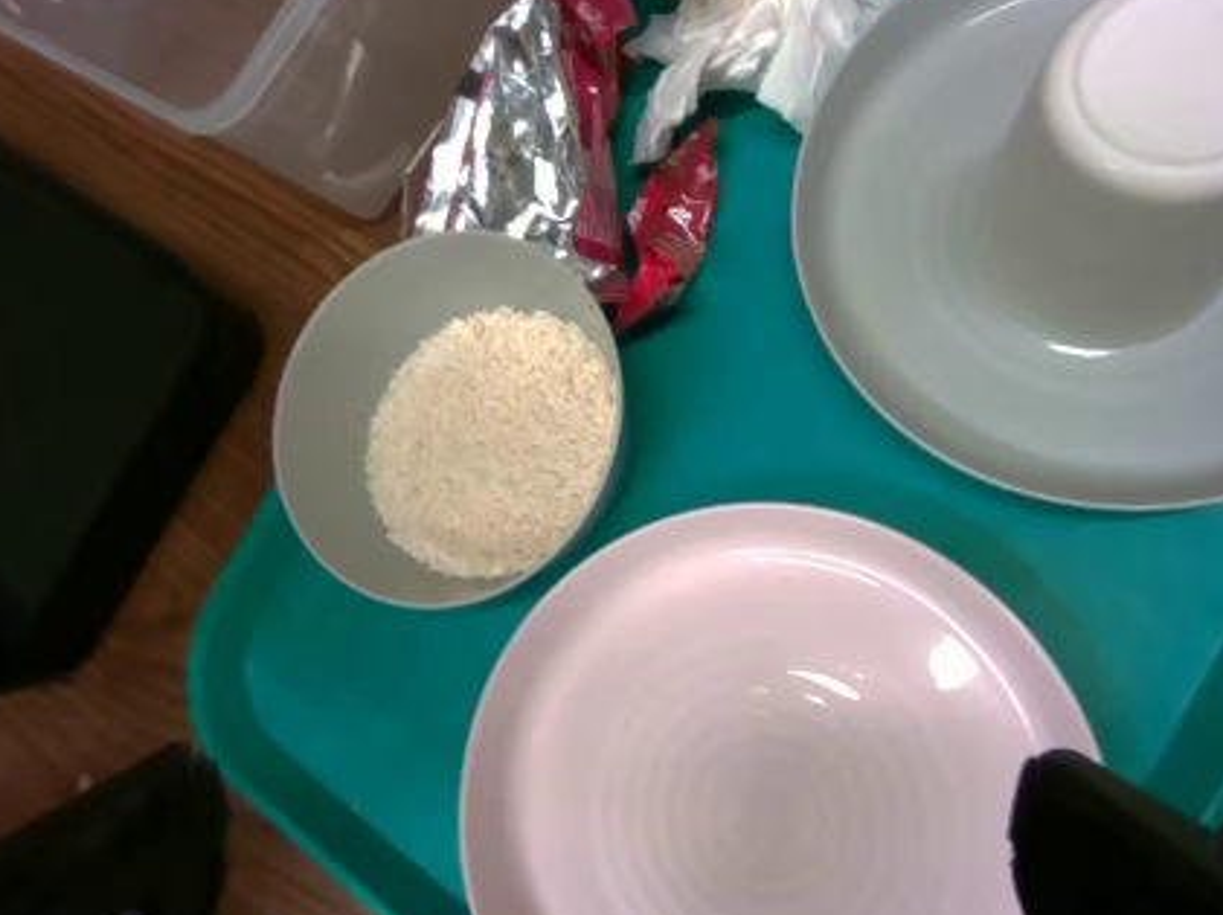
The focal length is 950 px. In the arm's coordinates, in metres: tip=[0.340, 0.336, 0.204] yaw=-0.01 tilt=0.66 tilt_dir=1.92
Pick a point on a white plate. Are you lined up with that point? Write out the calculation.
White plate: pixel (777, 701)
Where the gripper would land if lowered straight down: (795, 685)
Gap right in the picture ≈ -0.005 m
Gap up in the picture ≈ -0.005 m
Picture right, in the arm's axes = (cos(yaw), sin(yaw)) = (cos(-0.01), sin(-0.01)) = (1.000, -0.010)
Picture up, in the arm's axes = (-sin(yaw), cos(yaw)) = (0.010, 1.000)
Move = gap right · picture right + gap up · picture up = -0.005 · (1.000, -0.010) + (-0.005) · (0.010, 1.000) = (-0.005, -0.005) m
Target = tip + move = (0.340, 0.336) + (-0.005, -0.005) = (0.335, 0.331) m
Distance to move = √((-0.005)² + (-0.005)²) = 0.007 m
Lined up (within 0.02 m)? 0.007 < 0.02, so yes
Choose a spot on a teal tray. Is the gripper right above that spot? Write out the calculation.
Teal tray: pixel (1183, 605)
Where the gripper would land if lowered straight down: (795, 685)
Gap right in the picture ≈ 0.110 m
Gap up in the picture ≈ 0.023 m
Picture right, in the arm's axes = (cos(yaw), sin(yaw)) = (cos(-0.01), sin(-0.01)) = (1.000, -0.010)
Picture up, in the arm's axes = (-sin(yaw), cos(yaw)) = (0.010, 1.000)
Move = gap right · picture right + gap up · picture up = 0.110 · (1.000, -0.010) + 0.023 · (0.010, 1.000) = (0.110, 0.022) m
Target = tip + move = (0.340, 0.336) + (0.110, 0.022) = (0.450, 0.358) m
Distance to move = √(0.110² + 0.022²) = 0.112 m
Lined up (within 0.02 m)? 0.112 ≥ 0.02, so no
